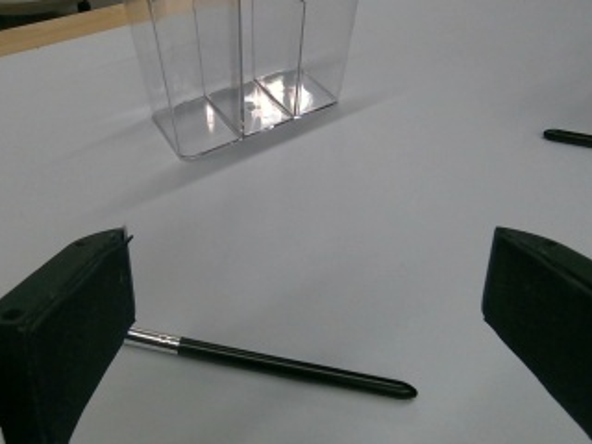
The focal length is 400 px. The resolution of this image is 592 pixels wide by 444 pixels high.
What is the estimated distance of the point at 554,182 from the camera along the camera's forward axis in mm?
263

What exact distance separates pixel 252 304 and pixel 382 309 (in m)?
0.063

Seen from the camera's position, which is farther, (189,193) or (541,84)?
(541,84)

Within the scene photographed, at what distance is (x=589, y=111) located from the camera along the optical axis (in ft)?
1.033

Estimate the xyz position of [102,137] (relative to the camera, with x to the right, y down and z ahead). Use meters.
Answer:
(-0.130, -0.057, 0.261)

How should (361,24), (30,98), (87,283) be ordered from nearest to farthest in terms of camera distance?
(87,283)
(30,98)
(361,24)

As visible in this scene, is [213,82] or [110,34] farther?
[110,34]

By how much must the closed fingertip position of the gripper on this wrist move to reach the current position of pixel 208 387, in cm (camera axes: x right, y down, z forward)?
(-3.9, 6.3, 5.4)

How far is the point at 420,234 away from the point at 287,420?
0.403 feet

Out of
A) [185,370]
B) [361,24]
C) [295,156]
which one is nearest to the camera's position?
[185,370]

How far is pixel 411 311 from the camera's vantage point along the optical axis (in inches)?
7.81

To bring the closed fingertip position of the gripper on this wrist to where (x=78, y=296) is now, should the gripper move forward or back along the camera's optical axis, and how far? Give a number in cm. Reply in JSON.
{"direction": "back", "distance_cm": 4.5}

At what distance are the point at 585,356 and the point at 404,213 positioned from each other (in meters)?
0.167

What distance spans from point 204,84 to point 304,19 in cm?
6.8

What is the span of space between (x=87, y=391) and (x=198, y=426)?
0.099 metres

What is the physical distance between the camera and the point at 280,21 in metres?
0.219

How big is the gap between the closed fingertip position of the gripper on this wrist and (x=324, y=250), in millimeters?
104

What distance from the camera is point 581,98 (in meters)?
0.325

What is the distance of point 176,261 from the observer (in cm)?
20.5

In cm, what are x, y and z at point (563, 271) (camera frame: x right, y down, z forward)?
(5.0, 0.9, 7.8)

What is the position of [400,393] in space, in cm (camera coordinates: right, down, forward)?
(4.3, 7.1, 17.0)

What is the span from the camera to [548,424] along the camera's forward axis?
171 mm

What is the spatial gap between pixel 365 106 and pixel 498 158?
0.318 feet

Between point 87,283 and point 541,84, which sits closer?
point 87,283

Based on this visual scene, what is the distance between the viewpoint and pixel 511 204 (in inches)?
9.77

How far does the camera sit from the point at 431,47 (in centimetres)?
36.3

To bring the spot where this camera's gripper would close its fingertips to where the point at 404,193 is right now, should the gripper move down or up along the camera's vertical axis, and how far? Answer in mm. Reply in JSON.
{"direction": "up", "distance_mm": 25}
